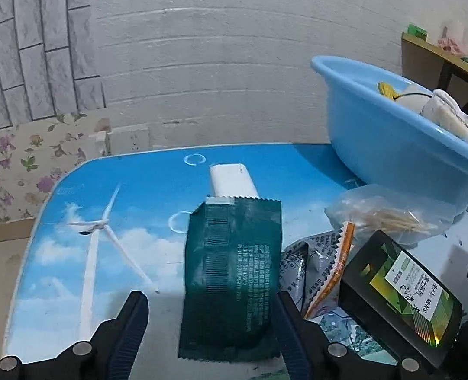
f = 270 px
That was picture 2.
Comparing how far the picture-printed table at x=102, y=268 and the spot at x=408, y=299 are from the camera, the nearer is the spot at x=408, y=299.
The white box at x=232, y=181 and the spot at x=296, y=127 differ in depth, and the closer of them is the white box at x=232, y=181.
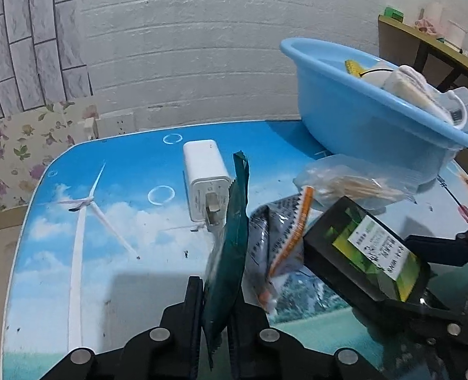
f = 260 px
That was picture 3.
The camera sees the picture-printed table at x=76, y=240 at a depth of 154mm.
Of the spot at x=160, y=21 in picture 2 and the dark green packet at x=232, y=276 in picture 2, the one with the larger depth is the spot at x=160, y=21 in picture 2.
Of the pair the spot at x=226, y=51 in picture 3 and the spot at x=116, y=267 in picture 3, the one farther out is the spot at x=226, y=51 in picture 3.
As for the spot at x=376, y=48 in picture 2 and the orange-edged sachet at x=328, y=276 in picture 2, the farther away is the spot at x=376, y=48 in picture 2.
